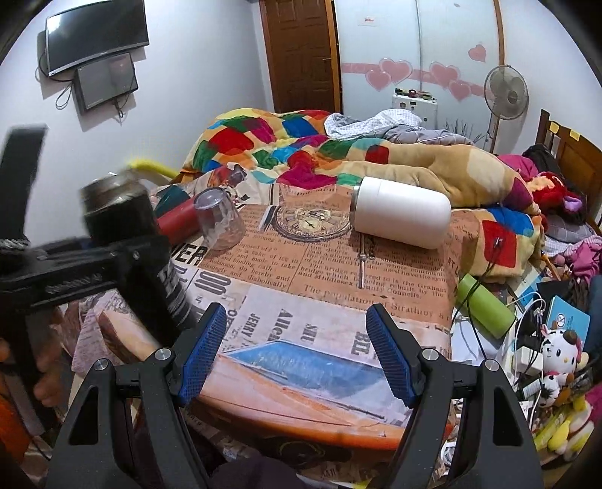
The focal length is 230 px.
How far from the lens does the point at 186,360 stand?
0.243ft

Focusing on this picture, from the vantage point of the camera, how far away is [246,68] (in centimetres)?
197.9

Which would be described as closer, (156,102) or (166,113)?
(156,102)

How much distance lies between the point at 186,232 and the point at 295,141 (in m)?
0.69

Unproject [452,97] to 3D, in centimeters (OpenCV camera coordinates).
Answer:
(135.2, -129.8, 132.0)

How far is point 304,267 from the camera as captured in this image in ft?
1.06

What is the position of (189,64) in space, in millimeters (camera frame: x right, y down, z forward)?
(-837, -1480, 1277)

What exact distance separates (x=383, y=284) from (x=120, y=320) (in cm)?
40.8

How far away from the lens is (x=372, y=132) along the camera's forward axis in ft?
2.52

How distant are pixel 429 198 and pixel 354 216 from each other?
0.11 metres

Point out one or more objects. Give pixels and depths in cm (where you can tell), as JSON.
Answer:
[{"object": "red bottle", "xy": [177, 222], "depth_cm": 37.4}, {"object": "white flask", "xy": [401, 217], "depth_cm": 27.8}, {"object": "clear glass", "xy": [220, 220]}, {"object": "newspaper-print table", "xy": [320, 301], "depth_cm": 28.2}]

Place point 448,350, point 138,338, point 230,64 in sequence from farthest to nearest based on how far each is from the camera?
point 230,64, point 138,338, point 448,350

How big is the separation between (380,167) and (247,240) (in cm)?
47.9

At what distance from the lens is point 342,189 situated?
1.833 ft

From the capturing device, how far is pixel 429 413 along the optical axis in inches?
1.89

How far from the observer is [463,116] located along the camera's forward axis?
138.0 centimetres

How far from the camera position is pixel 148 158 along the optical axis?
125.4 cm

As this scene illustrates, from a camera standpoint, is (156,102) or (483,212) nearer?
(483,212)
